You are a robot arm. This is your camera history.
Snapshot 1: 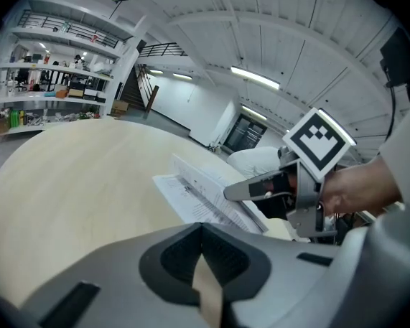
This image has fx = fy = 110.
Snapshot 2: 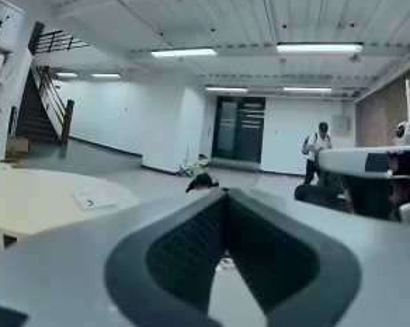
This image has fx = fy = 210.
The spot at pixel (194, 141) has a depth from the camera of 19.6 ft.
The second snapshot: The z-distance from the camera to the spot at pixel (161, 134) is 18.0 ft.
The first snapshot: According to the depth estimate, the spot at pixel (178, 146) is 1.9 ft from the camera.
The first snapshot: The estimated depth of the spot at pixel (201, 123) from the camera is 15.7 ft.
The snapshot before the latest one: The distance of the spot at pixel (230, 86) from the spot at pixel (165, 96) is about 11.8 ft.
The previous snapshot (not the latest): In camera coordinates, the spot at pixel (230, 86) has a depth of 13.2 ft.
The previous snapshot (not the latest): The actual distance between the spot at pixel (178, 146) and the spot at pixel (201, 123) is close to 15.0 ft.
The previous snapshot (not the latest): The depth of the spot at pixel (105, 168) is 0.6 ft.
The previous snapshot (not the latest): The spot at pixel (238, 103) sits 16.0 ft from the camera.
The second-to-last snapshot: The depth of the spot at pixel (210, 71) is 10.1 ft.
